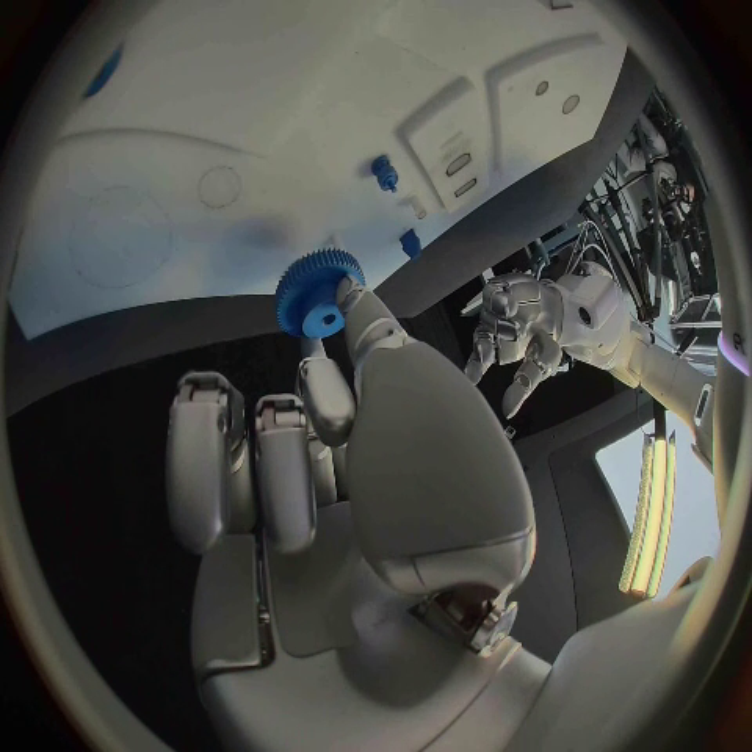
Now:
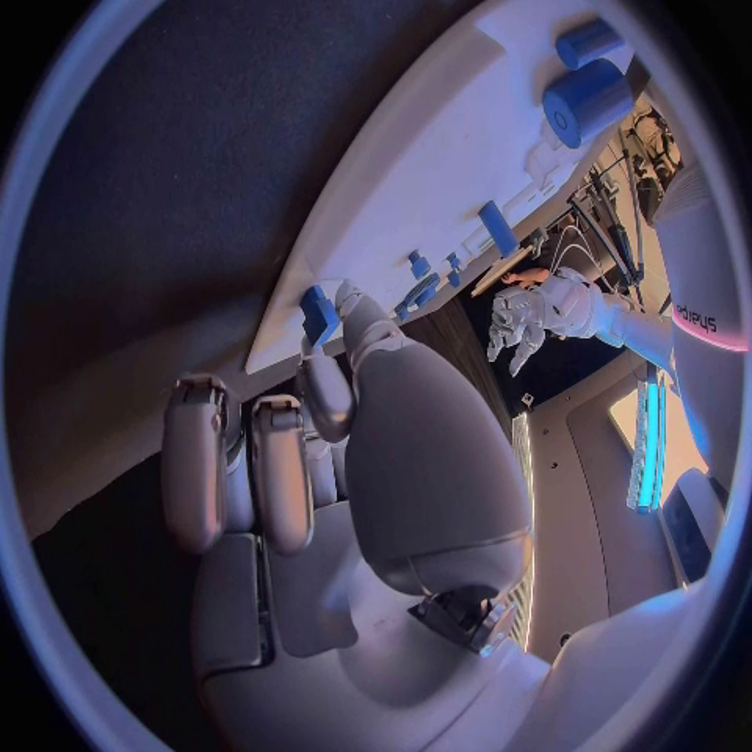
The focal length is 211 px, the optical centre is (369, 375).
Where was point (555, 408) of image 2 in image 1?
[537, 445]
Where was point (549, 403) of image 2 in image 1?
[531, 439]
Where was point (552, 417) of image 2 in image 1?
[533, 454]
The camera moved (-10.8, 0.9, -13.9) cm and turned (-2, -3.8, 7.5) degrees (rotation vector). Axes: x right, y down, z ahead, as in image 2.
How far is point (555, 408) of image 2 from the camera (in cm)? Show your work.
Same point in image 1: (537, 445)
Lens distortion: too large to triangulate
Depth by eye ~ 202.6 cm
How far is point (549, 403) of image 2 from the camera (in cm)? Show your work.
Same point in image 1: (531, 439)
Lens distortion: too large to triangulate
Depth by eye ~ 218.7 cm
